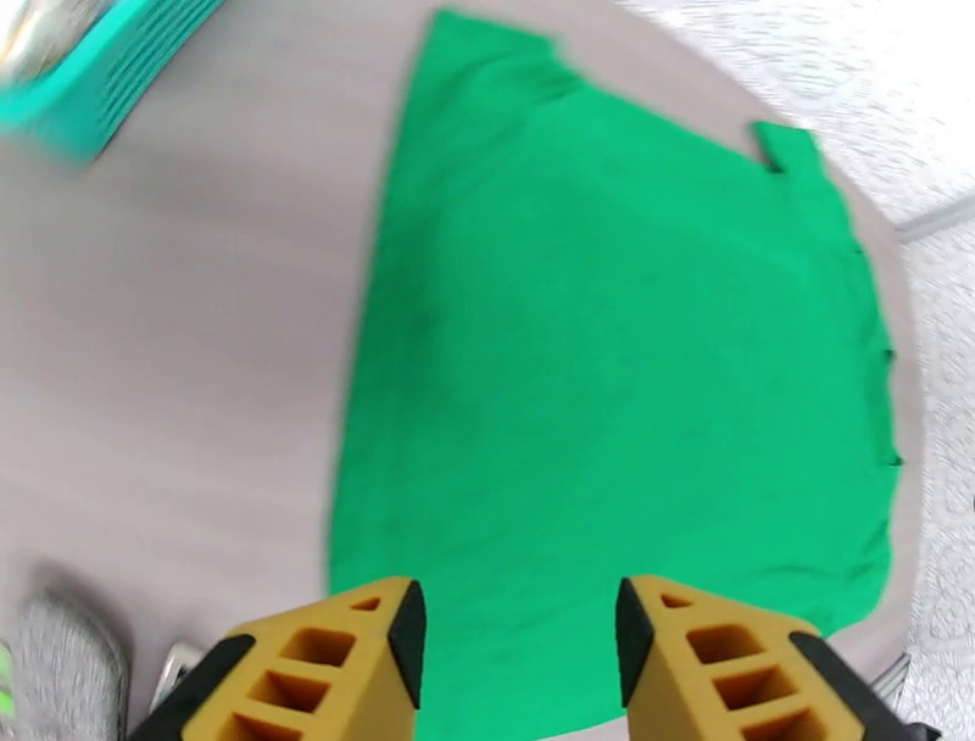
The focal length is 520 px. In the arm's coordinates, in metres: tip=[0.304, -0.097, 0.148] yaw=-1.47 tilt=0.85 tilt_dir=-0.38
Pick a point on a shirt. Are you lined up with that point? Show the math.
Shirt: at (609, 354)
Where the gripper would land if lowered vertically: (353, 542)
Offset right in the image ~ 0.145 m
Offset up in the image ~ 0.105 m
Image right, in the arm's axes = (cos(yaw), sin(yaw)) = (cos(-1.47), sin(-1.47)) = (0.101, -0.995)
Image up, in the arm's axes = (-sin(yaw), cos(yaw)) = (0.995, 0.101)
Move = offset right * image right + offset up * image up = 0.145 * (0.101, -0.995) + 0.105 * (0.995, 0.101) = (0.119, -0.134) m
Goal = tip + move = (0.304, -0.097) + (0.119, -0.134) = (0.423, -0.231) m
Distance to move = sqrt(0.119**2 + (-0.134)**2) = 0.179 m
Lined up (within 0.02 m)? 0.179 >= 0.02, so no
